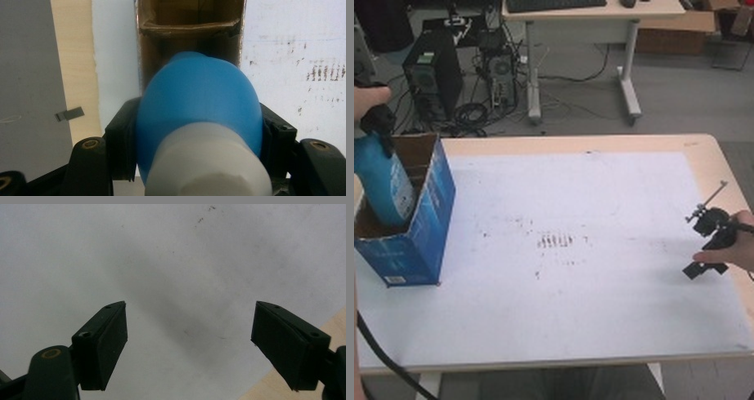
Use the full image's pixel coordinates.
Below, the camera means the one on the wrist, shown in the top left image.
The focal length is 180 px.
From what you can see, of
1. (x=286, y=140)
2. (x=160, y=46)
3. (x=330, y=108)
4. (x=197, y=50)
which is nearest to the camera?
(x=286, y=140)

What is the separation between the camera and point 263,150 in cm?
8.4

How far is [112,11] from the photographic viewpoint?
0.323m

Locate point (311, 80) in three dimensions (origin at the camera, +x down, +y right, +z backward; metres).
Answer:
(-0.034, 0.271, -0.341)

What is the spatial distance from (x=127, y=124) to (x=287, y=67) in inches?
14.14

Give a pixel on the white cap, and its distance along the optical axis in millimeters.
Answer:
(206, 162), 53 millimeters

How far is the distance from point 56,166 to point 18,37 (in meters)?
0.760

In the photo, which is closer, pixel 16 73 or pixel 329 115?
pixel 329 115

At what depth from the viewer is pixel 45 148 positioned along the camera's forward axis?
40.95 inches

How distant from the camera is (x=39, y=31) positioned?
878mm

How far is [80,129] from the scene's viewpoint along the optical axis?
15.25 inches

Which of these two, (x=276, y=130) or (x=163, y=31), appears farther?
(x=163, y=31)

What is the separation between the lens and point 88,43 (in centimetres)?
34.1

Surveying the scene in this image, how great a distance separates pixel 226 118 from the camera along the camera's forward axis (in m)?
0.075

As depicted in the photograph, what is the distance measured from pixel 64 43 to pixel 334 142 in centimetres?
59.0

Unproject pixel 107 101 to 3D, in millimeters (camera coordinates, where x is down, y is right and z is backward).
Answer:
(6, -134, -363)

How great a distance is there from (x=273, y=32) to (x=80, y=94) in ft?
1.300

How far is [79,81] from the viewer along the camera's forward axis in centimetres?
36.1
